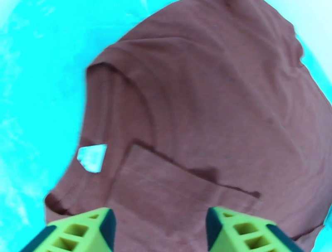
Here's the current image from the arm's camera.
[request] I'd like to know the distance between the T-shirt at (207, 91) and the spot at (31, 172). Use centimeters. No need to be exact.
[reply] 21
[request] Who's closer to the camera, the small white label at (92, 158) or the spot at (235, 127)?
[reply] small white label at (92, 158)
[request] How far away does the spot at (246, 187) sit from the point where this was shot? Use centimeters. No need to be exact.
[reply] 19
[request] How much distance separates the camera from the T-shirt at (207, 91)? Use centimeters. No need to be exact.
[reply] 18
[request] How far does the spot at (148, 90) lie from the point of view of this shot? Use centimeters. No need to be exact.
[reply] 16
